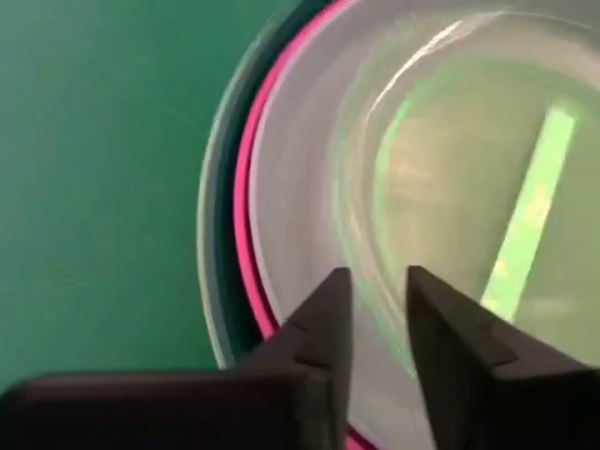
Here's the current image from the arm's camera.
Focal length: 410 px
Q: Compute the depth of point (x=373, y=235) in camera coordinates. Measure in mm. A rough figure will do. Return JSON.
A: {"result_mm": 139}
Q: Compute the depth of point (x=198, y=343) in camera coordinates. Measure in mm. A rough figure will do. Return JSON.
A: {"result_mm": 137}
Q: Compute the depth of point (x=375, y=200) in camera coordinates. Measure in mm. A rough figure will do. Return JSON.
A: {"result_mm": 143}
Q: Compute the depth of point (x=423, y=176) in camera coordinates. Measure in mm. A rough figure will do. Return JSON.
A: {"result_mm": 147}
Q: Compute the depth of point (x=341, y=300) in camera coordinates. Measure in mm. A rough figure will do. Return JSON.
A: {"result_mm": 84}
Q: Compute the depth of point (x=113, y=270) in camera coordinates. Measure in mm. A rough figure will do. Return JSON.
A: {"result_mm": 141}
